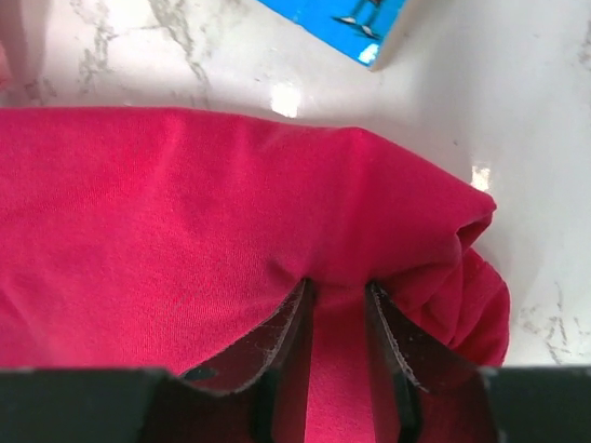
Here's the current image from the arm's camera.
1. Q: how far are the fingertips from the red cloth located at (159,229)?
approximately 6.4 cm
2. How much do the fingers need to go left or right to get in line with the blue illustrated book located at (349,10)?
right 0.3 cm
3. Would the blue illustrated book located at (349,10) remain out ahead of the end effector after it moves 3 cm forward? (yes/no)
no
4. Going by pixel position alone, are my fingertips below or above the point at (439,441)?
above
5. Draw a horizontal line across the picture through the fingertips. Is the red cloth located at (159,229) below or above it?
above
